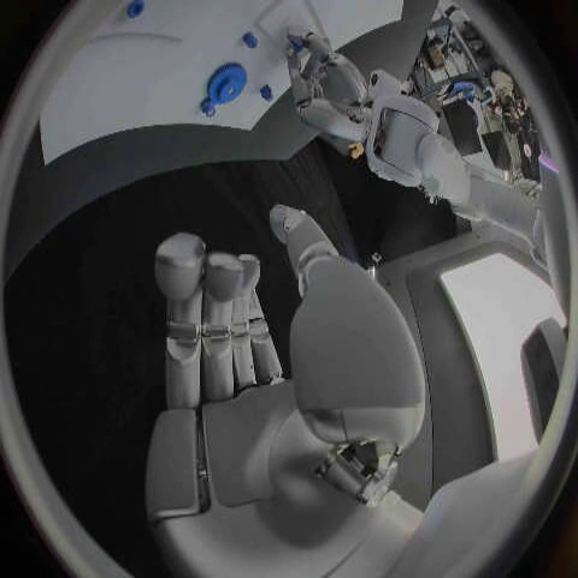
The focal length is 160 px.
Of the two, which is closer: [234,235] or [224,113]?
[224,113]

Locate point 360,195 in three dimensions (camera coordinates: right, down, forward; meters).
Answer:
(1.305, -1.274, 2.416)

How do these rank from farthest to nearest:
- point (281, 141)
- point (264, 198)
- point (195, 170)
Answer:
point (264, 198) > point (195, 170) > point (281, 141)

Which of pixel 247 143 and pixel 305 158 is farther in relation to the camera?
pixel 305 158

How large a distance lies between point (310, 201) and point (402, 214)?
1.847 meters

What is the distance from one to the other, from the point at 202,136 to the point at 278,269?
0.863 metres

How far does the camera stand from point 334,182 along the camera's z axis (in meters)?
2.494

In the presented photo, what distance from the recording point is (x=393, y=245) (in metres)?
2.540

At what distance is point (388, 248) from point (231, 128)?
123.14 inches

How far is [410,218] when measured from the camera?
219.2cm

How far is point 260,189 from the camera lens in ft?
3.371

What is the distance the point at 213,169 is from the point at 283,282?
716 millimetres

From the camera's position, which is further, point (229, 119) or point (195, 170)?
point (195, 170)

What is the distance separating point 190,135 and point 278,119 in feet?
0.796

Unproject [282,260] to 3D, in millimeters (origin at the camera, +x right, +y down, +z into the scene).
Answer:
(-11, -158, 1124)

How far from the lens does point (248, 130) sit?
1.050 feet

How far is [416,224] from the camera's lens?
2.185 m

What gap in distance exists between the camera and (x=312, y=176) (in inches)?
72.31

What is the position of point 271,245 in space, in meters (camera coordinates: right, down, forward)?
(-0.082, -0.231, 1.049)

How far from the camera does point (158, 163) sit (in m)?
0.212

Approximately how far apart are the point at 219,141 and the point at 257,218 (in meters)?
0.683

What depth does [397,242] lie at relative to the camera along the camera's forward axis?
8.128 feet

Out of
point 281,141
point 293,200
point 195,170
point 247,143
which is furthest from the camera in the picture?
point 293,200
